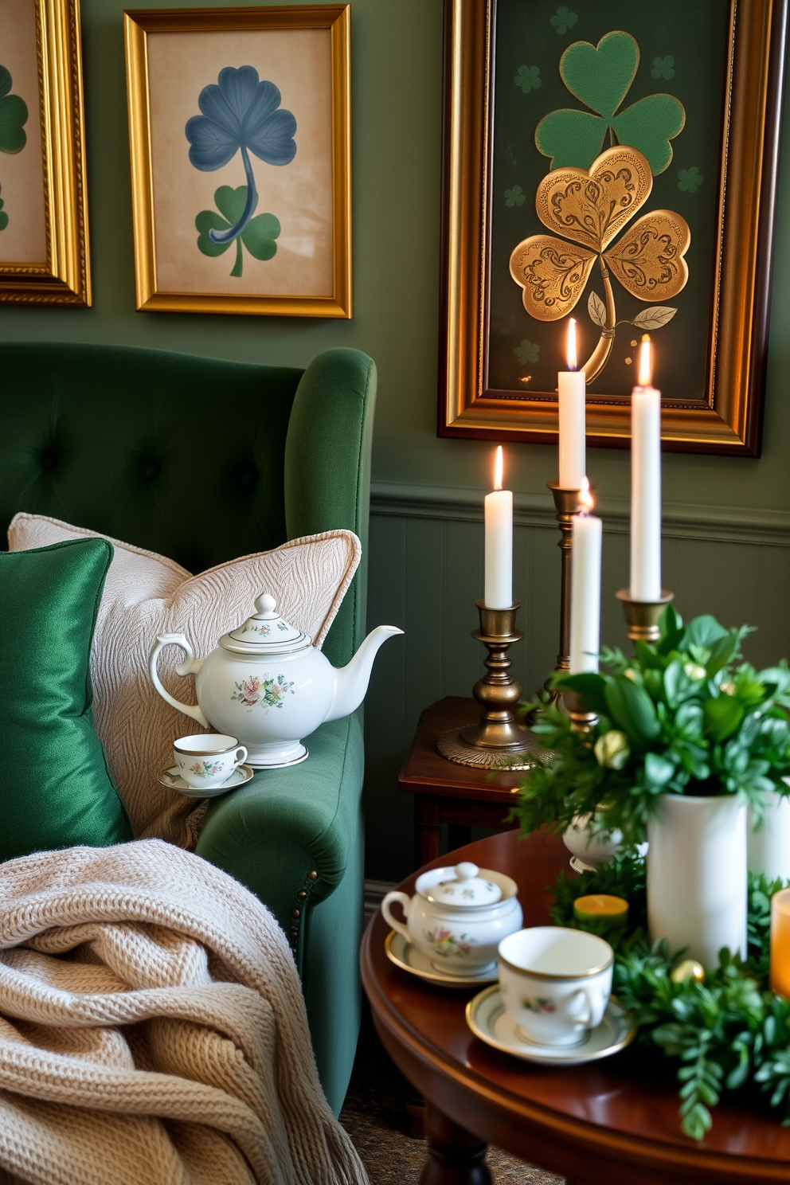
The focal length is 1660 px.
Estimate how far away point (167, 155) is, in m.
2.50
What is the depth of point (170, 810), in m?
2.06
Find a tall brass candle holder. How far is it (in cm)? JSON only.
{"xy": [566, 545], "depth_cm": 209.3}
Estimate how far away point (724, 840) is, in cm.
140.7
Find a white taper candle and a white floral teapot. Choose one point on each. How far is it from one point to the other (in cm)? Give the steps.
White taper candle: pixel (644, 482), depth ≈ 140.8 cm
White floral teapot: pixel (269, 684), depth ≈ 193.8 cm
Difference across the image ≈ 41.0 cm
Depth difference = 193.8 − 140.8 = 53.0 cm
Straight-line distance = √(difference across the image² + depth difference²) = √(41.0² + 53.0²) = 67.0 cm
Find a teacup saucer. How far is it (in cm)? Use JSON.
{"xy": [547, 1055], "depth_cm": 137.4}
